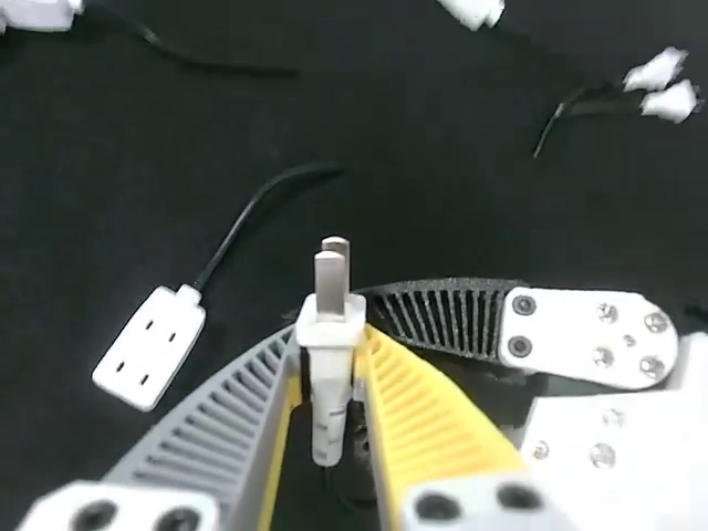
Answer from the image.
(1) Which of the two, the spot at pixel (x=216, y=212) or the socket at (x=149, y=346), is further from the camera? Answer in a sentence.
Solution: Between the spot at pixel (x=216, y=212) and the socket at (x=149, y=346), the object deeper in the scene is the spot at pixel (x=216, y=212).
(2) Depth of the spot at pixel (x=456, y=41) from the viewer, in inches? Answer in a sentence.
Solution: The spot at pixel (x=456, y=41) has a depth from the camera of 14.9 inches.
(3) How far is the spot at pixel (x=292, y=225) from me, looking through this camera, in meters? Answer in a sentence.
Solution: The distance between the lens and the spot at pixel (x=292, y=225) is 0.293 meters.
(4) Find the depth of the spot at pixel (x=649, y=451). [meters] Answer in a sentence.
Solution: In this image, the depth of the spot at pixel (x=649, y=451) is roughly 0.101 meters.
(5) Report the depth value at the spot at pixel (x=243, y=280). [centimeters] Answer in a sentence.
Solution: The distance between the lens and the spot at pixel (x=243, y=280) is 27.4 centimeters.
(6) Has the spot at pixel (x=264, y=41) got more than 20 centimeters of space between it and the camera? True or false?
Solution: True.
